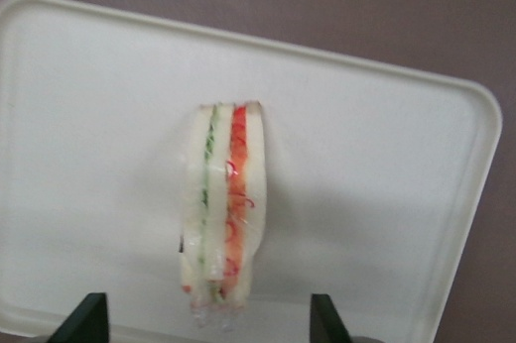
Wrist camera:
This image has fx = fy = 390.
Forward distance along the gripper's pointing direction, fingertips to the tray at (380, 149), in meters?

0.137 meters

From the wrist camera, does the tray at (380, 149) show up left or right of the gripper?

right

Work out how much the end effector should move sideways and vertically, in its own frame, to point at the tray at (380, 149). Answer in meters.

right: 0.119 meters, up: 0.053 meters

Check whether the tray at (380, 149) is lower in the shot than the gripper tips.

no

